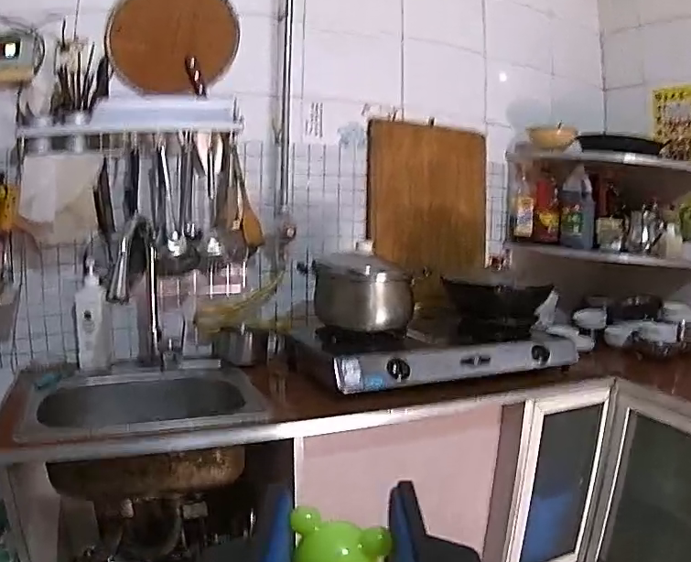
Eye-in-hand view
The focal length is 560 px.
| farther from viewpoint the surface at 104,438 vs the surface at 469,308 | surface at 469,308 |
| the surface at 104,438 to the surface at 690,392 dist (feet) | 4.6 |
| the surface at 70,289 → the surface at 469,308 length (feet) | 3.5 |
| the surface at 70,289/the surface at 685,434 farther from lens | surface at 70,289 |
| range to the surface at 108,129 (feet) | 4.3 |
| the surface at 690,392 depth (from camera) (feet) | 4.2 |
